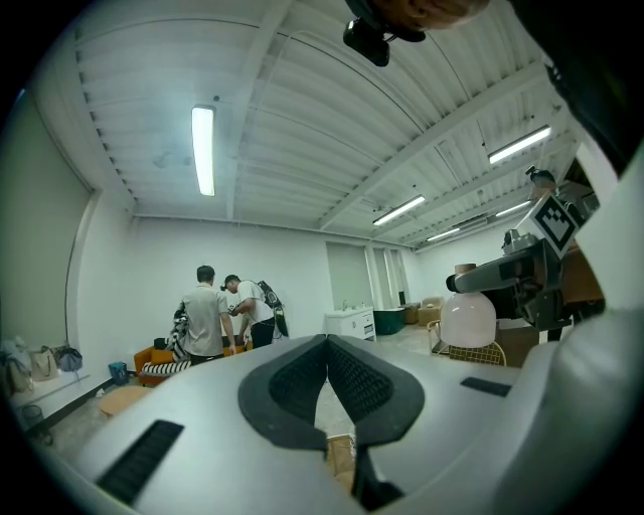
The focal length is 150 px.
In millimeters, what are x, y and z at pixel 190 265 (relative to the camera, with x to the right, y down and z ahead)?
(-2318, 110, 2142)

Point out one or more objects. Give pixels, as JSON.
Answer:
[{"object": "container", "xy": [469, 318]}]

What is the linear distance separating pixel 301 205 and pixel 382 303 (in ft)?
11.727

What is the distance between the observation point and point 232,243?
2.637 meters

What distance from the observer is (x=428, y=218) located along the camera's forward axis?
384.4 centimetres

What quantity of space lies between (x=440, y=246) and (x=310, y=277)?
4.962m

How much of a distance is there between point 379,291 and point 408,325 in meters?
1.291

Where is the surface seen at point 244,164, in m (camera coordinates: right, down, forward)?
(-1.078, -1.267, 1.711)

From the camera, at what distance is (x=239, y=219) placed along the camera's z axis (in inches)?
104.39

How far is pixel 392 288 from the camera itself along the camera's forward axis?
468.8 centimetres

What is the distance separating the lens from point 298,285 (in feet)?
10.206

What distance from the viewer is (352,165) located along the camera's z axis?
1.983 meters

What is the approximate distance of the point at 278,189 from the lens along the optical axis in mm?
2331

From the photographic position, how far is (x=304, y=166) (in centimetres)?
192.8

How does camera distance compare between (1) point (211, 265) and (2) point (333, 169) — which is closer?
(2) point (333, 169)

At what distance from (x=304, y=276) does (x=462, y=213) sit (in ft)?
16.143

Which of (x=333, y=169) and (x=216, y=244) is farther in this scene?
(x=216, y=244)

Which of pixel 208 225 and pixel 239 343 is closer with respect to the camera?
pixel 239 343
